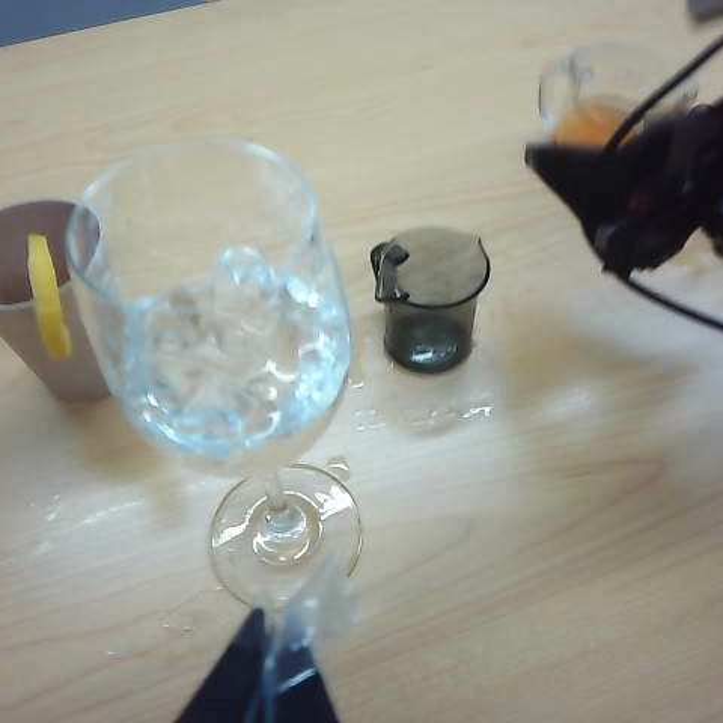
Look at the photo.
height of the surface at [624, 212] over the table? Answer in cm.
About 11.6 centimetres
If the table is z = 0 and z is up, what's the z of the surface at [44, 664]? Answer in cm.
About 0.0 centimetres
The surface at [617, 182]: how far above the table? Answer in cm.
About 12.3 centimetres
